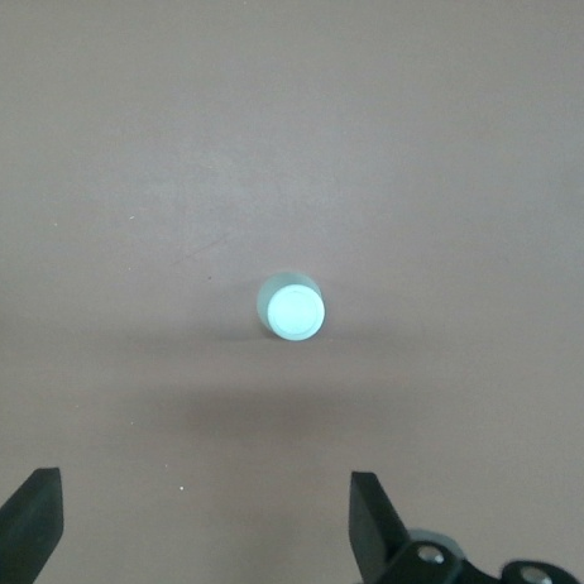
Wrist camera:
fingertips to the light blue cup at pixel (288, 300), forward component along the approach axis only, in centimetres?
31.7 cm
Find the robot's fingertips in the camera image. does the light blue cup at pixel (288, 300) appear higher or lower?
higher
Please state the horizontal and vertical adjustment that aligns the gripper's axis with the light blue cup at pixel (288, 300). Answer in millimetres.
58 mm to the right and 28 mm up
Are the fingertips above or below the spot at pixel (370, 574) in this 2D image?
above
